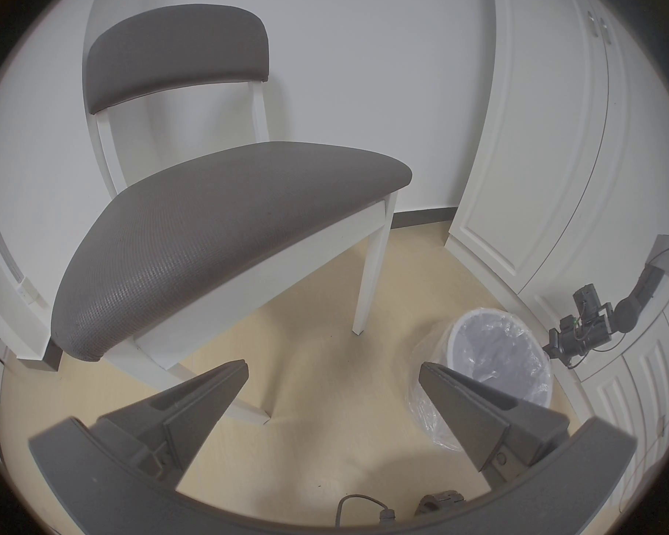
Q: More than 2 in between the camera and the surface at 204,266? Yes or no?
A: Yes.
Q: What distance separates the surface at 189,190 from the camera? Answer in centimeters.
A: 14.0
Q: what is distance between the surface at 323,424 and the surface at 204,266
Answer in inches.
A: 17.3
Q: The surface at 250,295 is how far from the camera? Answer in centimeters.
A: 14.4
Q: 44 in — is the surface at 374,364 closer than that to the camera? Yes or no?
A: Yes.
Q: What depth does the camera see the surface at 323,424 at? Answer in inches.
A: 13.6
